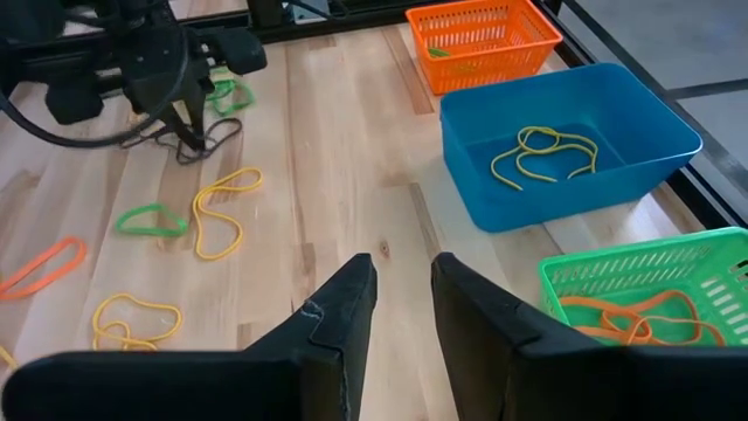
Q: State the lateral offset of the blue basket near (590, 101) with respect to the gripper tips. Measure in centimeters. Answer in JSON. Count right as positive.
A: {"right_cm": 21.4}
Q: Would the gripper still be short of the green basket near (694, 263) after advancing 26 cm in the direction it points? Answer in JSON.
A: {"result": false}
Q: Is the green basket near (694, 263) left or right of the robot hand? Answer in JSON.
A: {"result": "right"}
